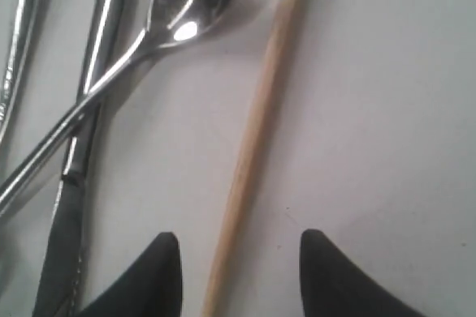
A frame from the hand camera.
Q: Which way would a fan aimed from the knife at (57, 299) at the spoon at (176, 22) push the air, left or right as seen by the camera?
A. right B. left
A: A
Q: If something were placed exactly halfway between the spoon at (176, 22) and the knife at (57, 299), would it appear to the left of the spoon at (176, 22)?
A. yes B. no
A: A
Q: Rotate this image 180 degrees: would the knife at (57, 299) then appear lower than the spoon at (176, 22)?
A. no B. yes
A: A
